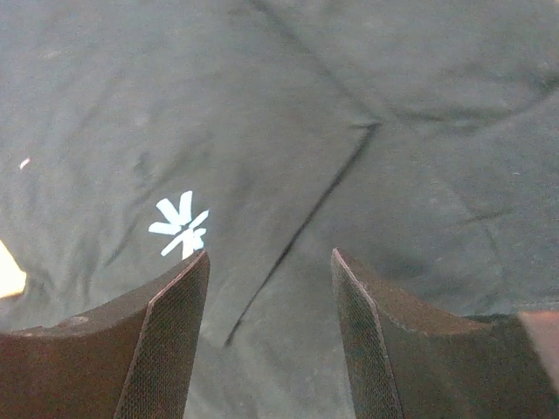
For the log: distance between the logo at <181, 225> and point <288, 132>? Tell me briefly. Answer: 0.100m
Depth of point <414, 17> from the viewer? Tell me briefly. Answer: About 0.163m.
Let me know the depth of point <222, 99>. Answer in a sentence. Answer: It's about 0.209m away.
